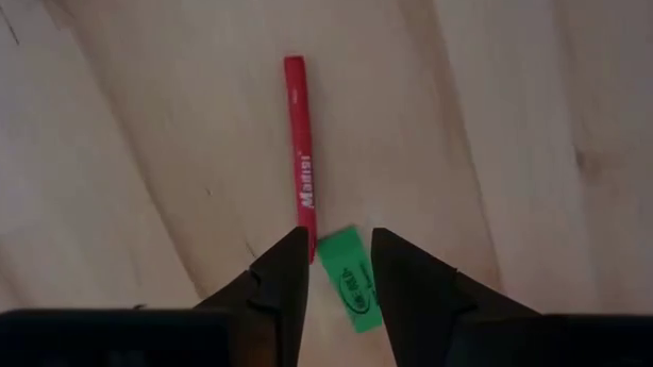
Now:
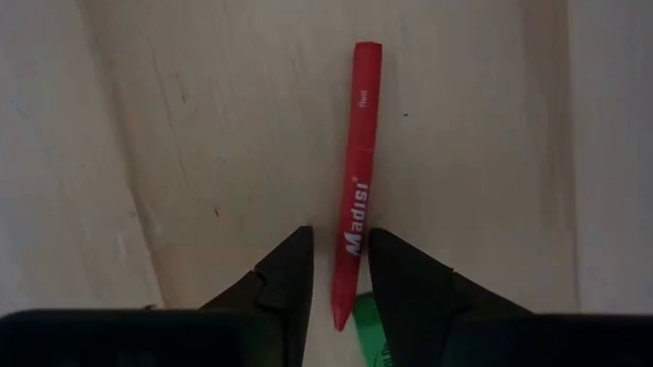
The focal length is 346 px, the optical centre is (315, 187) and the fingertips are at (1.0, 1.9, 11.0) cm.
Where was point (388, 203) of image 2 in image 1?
[328, 167]
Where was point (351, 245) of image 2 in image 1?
[305, 201]
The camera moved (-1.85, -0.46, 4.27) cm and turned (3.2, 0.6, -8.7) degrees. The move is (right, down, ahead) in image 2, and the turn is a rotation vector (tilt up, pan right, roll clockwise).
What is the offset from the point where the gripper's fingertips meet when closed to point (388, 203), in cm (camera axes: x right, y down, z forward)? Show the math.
Same point in image 1: (328, 167)
Lens distortion: small
Without the rotation = (328, 167) rotated by (-3.2, -0.6, 8.7) degrees = (326, 188)
Disparity in x = 326 - 388 = -62 px
Pixels from centre = 326 - 315 = 11 px
Depth = (focal length * move right - pixels from centre * move ahead) / disparity = (346 * (-1.85) - 11 * 4.27) / (-62) = (-640.1 - 46.97) / (-62) = -687.07 / (-62) = 11.1 cm
Right of the camera = (x - centre x) * depth / focal length = (388 - 315) * 11.1 / 346 = 2.3 cm
Down from the camera = (y - centre y) * depth / focal length = (203 - 187) * 11.1 / 346 = 0.5 cm
From the fingertips = (right, down, depth) - fingertips = (2.3, 0.5, 11.1) - (1.0, 1.9, 11.0) = (1.3, -1.4, 0.1) cm
Is that point where the fingertips would close? maybe
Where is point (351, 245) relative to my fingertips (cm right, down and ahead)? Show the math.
Same point in image 1: (305, 201)
Lens distortion: small
Without the rotation = (305, 201) rotated by (-3.2, -0.6, 8.7) degrees = (298, 218)
Disparity in x = 298 - 351 = -53 px
Pixels from centre = 298 - 315 = -17 px
Depth = (focal length * move right - pixels from centre * move ahead) / disparity = (346 * (-1.85) - (-17) * 4.27) / (-53) = (-640.1 - (-72.59)) / (-53) = -567.51 / (-53) = 10.7 cm
Right of the camera = (x - centre x) * depth / focal length = (351 - 315) * 10.7 / 346 = 1.1 cm
Down from the camera = (y - centre y) * depth / focal length = (245 - 187) * 10.7 / 346 = 1.8 cm
From the fingertips = (right, down, depth) - fingertips = (1.1, 1.8, 10.7) - (1.0, 1.9, 11.0) = (0.1, -0.1, -0.3) cm
Is that point where the fingertips would close? yes
